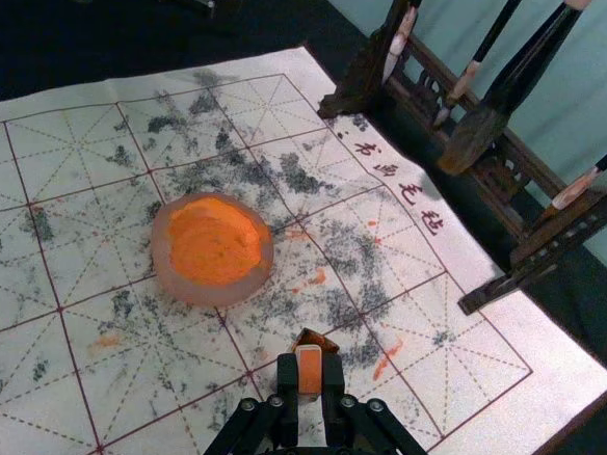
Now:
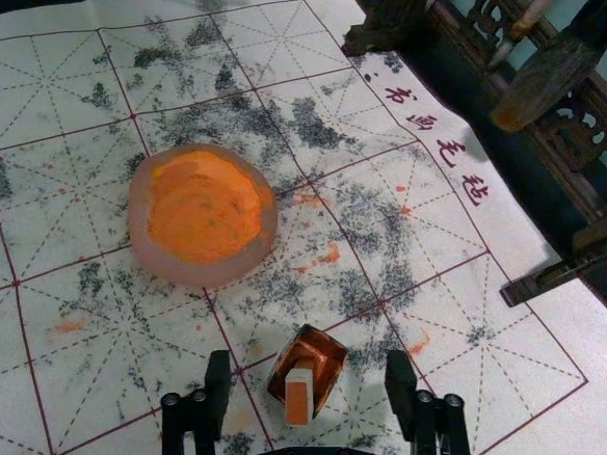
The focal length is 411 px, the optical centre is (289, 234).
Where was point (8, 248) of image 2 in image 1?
[53, 281]
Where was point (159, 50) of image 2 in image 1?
[167, 118]
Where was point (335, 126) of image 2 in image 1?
[315, 175]
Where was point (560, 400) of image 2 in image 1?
[511, 387]
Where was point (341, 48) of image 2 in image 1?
[317, 112]
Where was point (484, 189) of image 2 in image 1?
[440, 222]
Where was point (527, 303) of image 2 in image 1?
[480, 312]
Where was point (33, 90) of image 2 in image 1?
[67, 153]
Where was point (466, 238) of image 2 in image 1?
[427, 261]
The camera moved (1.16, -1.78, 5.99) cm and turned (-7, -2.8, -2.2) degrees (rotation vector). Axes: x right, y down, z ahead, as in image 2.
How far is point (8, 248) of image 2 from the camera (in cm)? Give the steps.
Same point in image 1: (53, 281)
Lens distortion: small
Without the rotation = (53, 281) rotated by (7, 2.8, 2.2) degrees = (79, 222)
Disparity in x = 79 − 8 = 71 px
Pixels from centre = 79 − 289 = -210 px
Depth = (focal length × move right − pixels from centre × move ahead) ÷ disparity = (411 × 1.16 − (-210) × 5.99) ÷ 71 = (476.76 − (-1257.9)) ÷ 71 = 1734.66 ÷ 71 = 24.4 cm
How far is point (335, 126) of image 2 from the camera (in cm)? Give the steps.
Same point in image 1: (315, 175)
Lens distortion: small
Without the rotation = (315, 175) rotated by (7, 2.8, 2.2) degrees = (339, 124)
Disparity in x = 339 − 335 = 4 px, too small to triangulate
Depth by eye ≈ 32.7 cm
